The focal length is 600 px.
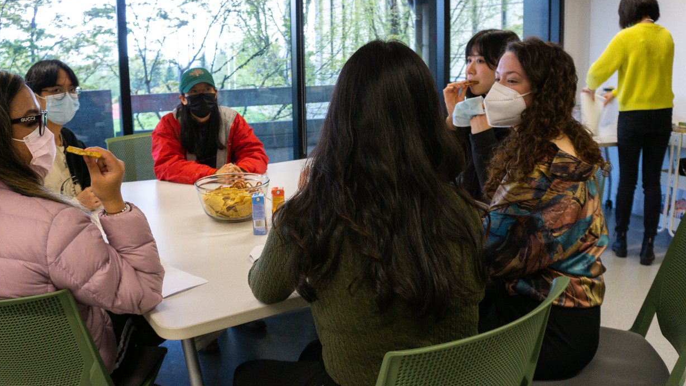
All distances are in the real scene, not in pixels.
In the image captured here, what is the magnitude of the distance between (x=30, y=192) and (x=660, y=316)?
5.08 ft

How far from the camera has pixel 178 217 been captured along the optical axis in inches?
83.3

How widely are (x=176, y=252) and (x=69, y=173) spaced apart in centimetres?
100

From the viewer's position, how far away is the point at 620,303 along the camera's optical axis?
3.13m

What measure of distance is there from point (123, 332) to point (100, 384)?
0.85 ft

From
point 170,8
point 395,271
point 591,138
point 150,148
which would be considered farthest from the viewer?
point 170,8

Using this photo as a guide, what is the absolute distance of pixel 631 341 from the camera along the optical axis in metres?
1.66

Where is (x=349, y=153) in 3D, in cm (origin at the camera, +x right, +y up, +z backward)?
(1, 8, -115)

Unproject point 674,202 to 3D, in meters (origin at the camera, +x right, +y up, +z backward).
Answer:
(2.14, -0.06, -3.99)

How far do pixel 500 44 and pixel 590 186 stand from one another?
105 centimetres

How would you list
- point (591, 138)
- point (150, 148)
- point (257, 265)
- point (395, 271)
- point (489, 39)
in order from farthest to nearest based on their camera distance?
1. point (150, 148)
2. point (489, 39)
3. point (591, 138)
4. point (257, 265)
5. point (395, 271)

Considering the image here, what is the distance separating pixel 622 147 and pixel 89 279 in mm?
3421

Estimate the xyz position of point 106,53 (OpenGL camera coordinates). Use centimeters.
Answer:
(-158, 93, -395)

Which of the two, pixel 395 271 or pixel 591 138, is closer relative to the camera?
pixel 395 271

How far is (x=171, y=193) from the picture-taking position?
248 centimetres

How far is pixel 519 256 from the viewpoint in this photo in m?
1.48

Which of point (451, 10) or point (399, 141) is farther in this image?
point (451, 10)

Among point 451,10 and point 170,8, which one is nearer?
point 170,8

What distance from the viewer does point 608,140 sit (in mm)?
3980

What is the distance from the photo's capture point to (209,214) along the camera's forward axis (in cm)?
206

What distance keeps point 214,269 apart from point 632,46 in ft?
10.2

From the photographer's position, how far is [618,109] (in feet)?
13.8

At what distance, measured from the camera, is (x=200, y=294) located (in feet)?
4.72
